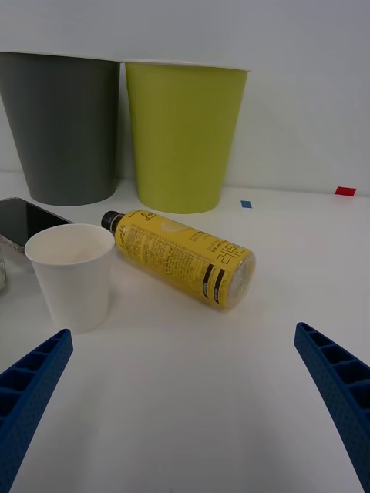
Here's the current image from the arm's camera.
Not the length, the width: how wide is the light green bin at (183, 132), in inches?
It's about 6.5 inches across.

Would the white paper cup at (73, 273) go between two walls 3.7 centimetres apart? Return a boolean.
False

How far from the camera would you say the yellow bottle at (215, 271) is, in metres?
Estimated at 0.289 metres.

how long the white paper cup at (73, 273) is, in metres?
0.099 metres end to end.

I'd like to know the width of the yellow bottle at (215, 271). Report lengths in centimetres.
Looks like 6.4 centimetres.

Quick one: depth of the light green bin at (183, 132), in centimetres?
Somewhere near 45.6 centimetres.

